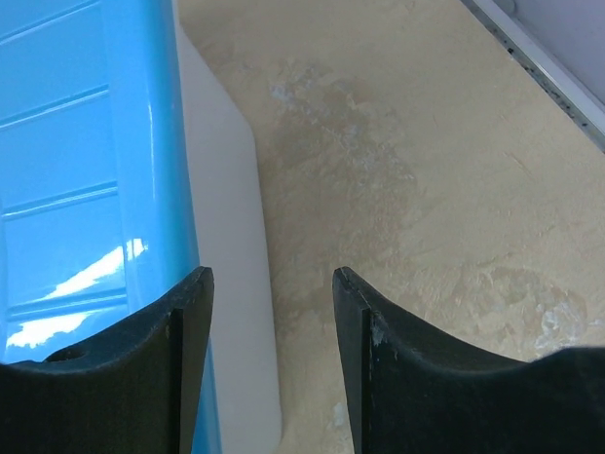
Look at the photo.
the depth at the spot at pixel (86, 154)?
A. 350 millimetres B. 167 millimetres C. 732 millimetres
B
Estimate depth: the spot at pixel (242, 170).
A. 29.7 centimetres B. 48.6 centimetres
A
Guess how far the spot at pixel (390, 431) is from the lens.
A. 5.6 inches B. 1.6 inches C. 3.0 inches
C
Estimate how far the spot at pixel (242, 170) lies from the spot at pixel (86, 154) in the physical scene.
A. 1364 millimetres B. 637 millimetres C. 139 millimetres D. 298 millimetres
C
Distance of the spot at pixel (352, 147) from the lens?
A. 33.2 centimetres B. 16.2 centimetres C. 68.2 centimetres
A
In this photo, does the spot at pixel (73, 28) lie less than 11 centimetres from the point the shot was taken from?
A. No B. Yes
A
